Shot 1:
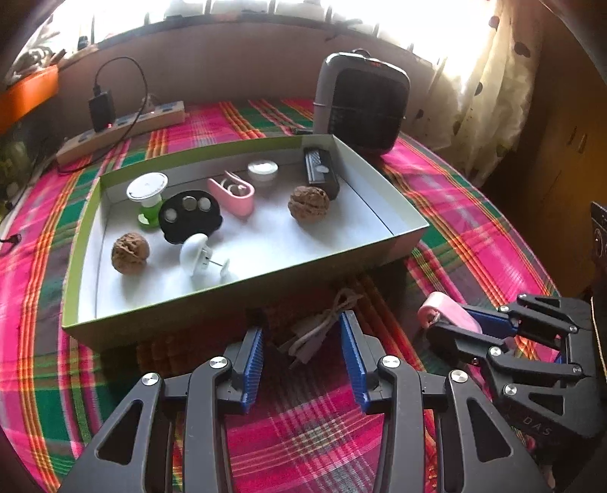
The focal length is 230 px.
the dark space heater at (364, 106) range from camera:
9.0 inches
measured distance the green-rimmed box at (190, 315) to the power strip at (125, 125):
14.1 inches
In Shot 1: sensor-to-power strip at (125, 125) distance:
9.7 inches
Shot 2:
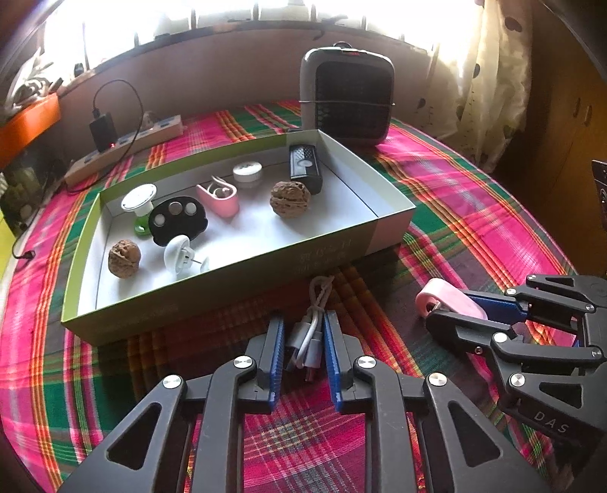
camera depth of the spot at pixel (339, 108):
9.1 inches
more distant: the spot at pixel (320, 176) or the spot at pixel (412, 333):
The spot at pixel (320, 176)
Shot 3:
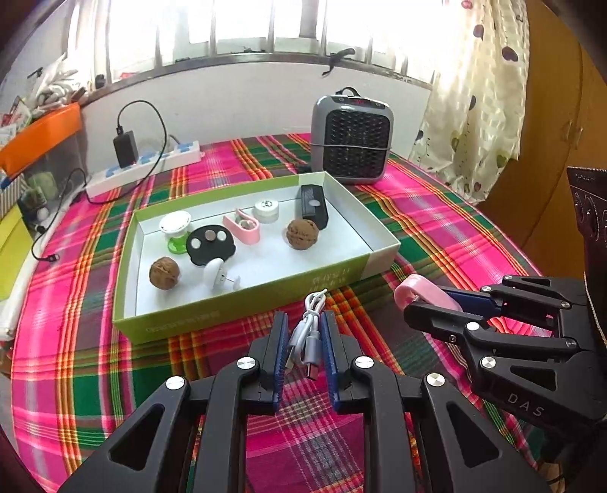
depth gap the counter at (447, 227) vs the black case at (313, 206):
1.6 inches
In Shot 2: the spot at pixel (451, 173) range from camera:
10.4 inches
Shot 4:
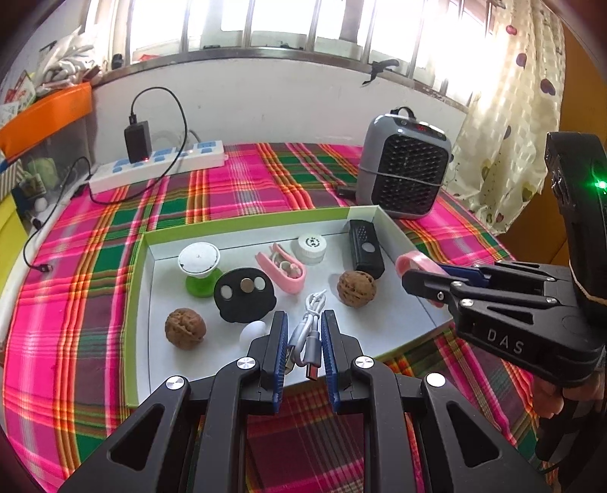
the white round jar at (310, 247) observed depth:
8.1 inches
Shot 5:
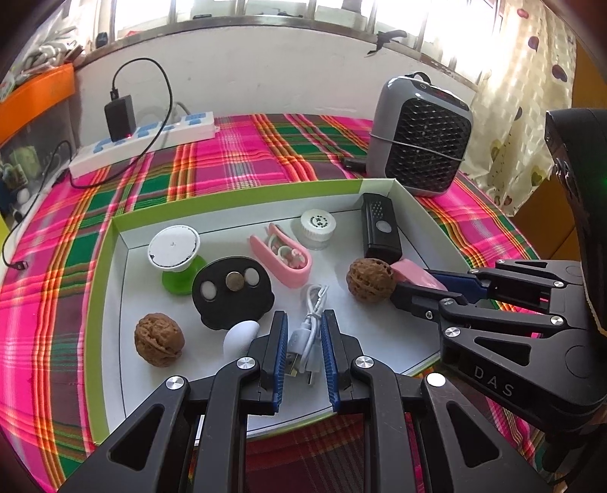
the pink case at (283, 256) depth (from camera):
6.0 inches
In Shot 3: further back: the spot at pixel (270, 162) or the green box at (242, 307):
The spot at pixel (270, 162)
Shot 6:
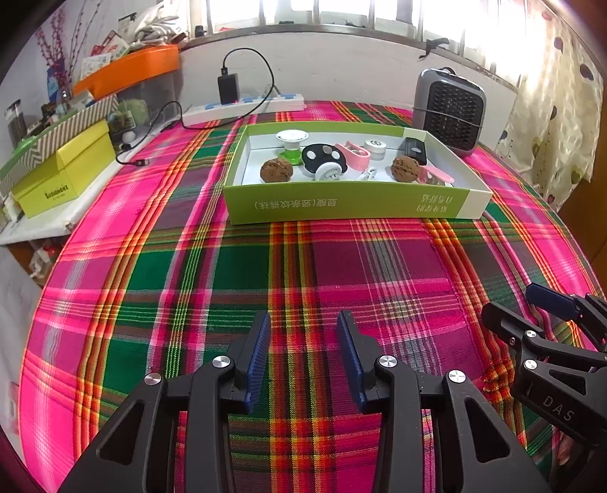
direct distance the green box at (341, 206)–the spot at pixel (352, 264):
1.8 inches
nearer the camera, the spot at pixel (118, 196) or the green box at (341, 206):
The green box at (341, 206)
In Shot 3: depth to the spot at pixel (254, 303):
6.5 inches
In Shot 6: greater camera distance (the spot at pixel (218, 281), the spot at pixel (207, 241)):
The spot at pixel (207, 241)
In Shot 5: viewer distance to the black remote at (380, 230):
6.5 inches
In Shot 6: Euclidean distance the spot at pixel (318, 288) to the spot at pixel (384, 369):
3.0 inches
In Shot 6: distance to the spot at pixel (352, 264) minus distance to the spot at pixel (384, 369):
3.3 inches
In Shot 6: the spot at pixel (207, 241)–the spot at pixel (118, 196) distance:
7.3 inches
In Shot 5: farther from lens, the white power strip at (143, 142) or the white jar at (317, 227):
The white power strip
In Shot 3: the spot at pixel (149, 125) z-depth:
16.1 inches
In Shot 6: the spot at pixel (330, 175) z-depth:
7.6 inches
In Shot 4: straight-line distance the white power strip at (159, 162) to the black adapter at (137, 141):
2.4 inches
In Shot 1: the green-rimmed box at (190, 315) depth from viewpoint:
4.2 inches
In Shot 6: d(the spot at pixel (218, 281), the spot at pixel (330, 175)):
5.0 inches
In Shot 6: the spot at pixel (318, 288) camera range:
5.6 inches
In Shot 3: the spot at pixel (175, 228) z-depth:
7.7 inches
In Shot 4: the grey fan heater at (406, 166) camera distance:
9.4 inches
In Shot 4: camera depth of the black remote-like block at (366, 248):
8.3 inches
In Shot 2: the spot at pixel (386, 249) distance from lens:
6.5 inches
